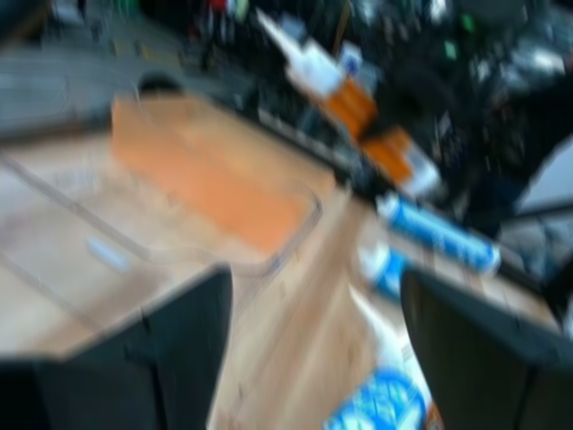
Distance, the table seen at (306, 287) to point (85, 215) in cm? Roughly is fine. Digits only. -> 23
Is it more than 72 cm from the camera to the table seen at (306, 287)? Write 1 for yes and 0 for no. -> 0
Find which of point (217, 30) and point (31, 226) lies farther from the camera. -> point (217, 30)
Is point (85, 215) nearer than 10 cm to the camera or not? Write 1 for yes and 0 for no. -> 0
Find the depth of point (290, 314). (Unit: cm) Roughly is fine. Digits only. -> 37
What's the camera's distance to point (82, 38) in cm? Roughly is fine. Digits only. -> 337
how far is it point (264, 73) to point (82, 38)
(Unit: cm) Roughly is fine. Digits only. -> 162
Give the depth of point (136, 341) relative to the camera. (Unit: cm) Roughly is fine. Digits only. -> 6
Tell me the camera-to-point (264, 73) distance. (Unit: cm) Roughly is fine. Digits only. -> 351
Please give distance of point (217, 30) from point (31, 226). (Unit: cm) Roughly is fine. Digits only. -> 364
